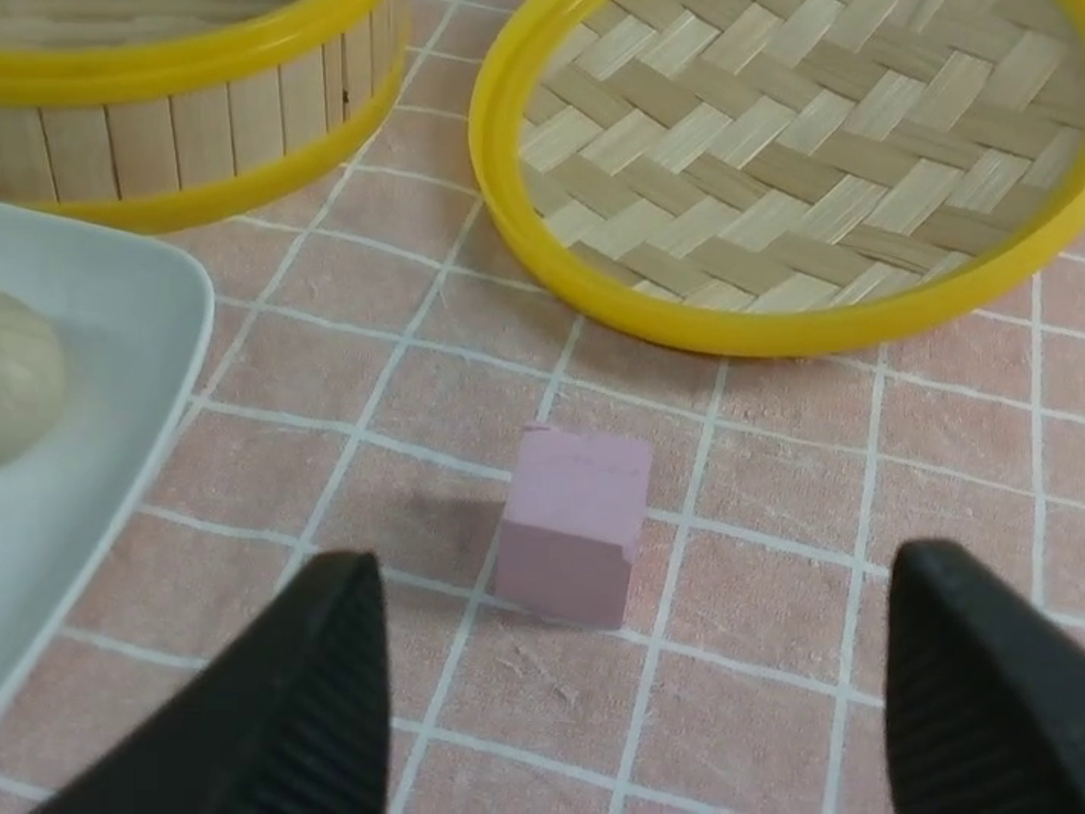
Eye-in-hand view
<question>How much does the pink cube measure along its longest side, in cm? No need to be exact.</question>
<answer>5</answer>
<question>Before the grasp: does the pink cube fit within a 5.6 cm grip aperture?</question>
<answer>yes</answer>
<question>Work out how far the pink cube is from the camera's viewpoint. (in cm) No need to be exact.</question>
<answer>35</answer>
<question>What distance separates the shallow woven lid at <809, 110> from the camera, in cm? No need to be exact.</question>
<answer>49</answer>
